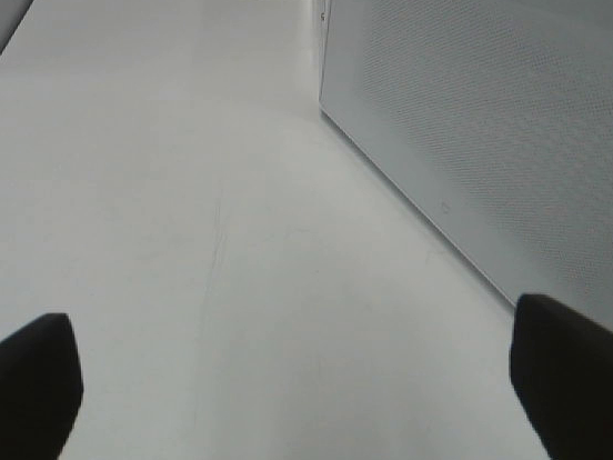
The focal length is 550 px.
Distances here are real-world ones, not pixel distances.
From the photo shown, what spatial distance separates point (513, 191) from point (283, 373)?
0.196m

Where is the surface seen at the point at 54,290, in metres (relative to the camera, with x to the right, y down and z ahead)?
(-0.185, 0.044, 0.405)

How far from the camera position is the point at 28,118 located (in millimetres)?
526

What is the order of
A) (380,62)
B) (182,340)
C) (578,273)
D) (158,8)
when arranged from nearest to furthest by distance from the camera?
(578,273), (182,340), (380,62), (158,8)

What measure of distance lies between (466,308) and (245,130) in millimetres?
263

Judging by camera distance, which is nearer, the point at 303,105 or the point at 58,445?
the point at 58,445

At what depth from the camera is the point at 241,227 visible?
452 mm

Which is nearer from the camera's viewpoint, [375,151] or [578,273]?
[578,273]

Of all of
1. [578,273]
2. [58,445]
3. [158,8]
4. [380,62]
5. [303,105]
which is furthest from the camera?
[158,8]

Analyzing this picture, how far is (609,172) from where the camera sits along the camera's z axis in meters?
0.301

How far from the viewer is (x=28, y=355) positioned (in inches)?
3.94

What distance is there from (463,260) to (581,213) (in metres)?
0.127

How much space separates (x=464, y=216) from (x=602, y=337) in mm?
330

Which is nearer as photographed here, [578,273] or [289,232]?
[578,273]

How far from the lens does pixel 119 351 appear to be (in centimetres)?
37.7

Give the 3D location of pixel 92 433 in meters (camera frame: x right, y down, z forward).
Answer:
(-0.131, 0.124, 0.342)

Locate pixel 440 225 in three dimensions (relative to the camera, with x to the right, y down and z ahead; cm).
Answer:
(11.0, -0.4, 45.3)

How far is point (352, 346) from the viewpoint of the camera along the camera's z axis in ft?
1.276

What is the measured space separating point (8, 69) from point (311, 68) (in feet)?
1.053

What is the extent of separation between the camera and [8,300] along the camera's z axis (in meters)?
0.398

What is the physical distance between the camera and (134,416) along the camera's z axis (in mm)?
350

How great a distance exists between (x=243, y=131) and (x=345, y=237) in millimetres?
158

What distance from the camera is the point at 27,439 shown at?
0.329 feet
